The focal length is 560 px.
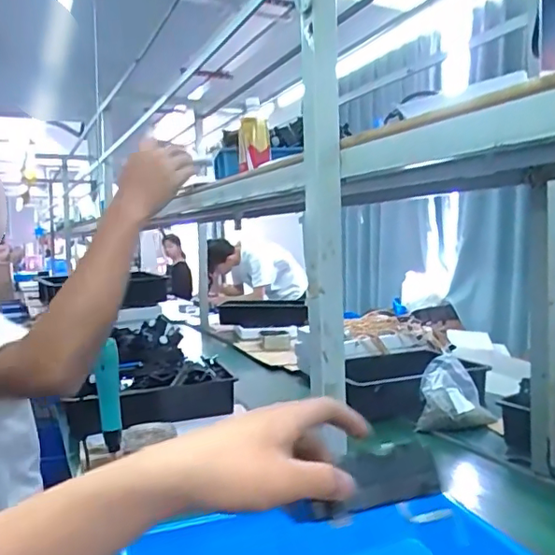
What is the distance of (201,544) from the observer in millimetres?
701

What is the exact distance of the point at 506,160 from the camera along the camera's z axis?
2.746ft

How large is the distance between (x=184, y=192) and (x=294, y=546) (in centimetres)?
109.3

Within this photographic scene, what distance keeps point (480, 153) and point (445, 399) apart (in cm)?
68.9

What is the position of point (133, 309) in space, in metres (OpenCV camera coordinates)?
(-0.507, 0.113, 1.956)

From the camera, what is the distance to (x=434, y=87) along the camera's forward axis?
1481 millimetres

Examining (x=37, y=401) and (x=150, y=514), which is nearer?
(x=150, y=514)

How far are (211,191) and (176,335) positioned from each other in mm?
650

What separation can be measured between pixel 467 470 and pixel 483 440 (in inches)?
6.42

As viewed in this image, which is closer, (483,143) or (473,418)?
(483,143)

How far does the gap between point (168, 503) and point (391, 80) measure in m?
1.294

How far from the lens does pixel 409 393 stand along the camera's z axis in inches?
54.23

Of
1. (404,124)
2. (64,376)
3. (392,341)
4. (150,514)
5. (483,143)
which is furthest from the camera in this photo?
(392,341)

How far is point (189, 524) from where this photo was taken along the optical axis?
69.9cm

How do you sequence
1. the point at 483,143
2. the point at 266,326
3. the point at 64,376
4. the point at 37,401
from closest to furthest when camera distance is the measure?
the point at 64,376 < the point at 483,143 < the point at 37,401 < the point at 266,326

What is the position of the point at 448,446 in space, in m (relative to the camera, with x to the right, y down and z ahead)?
(0.362, 0.358, 1.182)

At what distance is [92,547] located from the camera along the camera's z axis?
13.50 inches

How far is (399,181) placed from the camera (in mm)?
1011

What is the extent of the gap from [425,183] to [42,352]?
0.679m

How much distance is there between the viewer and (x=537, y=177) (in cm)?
100.6

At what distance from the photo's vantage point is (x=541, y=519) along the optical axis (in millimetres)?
880

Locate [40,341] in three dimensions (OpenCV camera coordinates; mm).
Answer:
(-297, 80, 697)

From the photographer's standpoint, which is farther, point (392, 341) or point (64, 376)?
point (392, 341)
